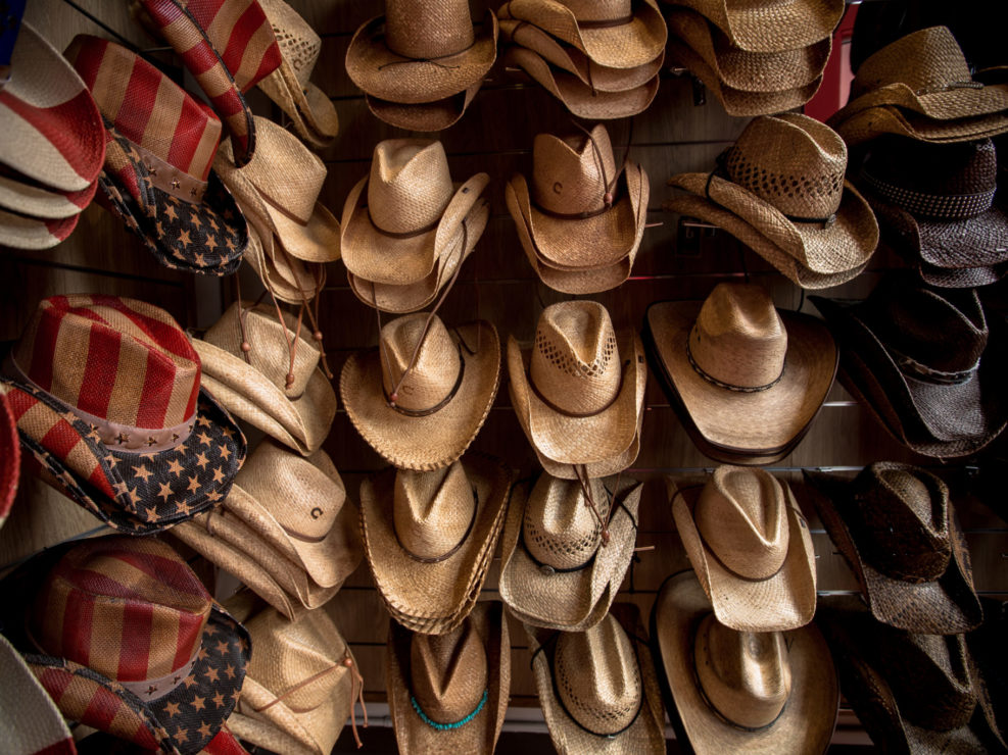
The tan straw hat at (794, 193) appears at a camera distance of 42.7 in.
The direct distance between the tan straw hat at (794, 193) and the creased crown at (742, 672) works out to 30.0 in.
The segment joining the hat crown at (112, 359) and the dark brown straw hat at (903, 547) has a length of 46.3 in.
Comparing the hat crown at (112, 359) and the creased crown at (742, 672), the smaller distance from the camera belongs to the hat crown.
